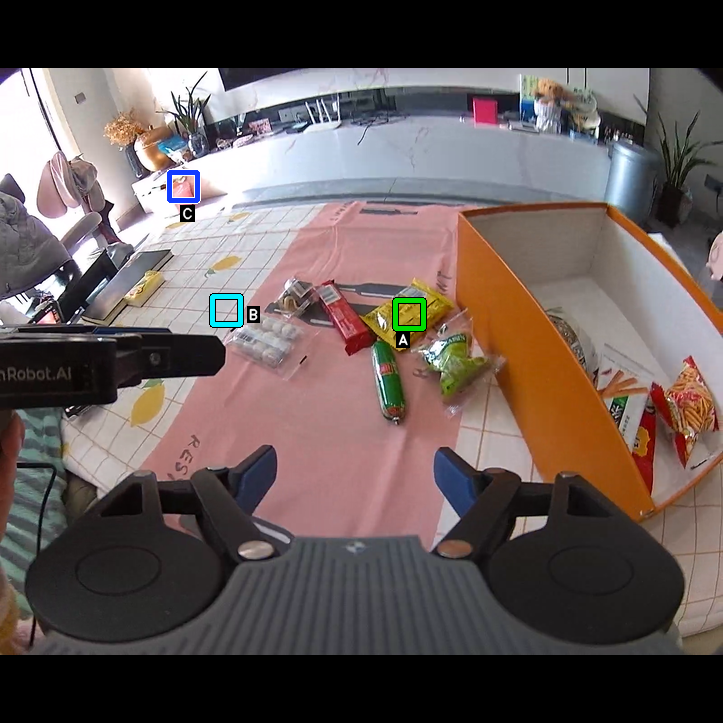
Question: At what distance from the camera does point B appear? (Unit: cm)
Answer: The camera is 44.3cm from point B.

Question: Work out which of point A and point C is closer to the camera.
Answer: Going with point A.

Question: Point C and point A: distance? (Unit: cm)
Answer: Best guess: 224.7cm.

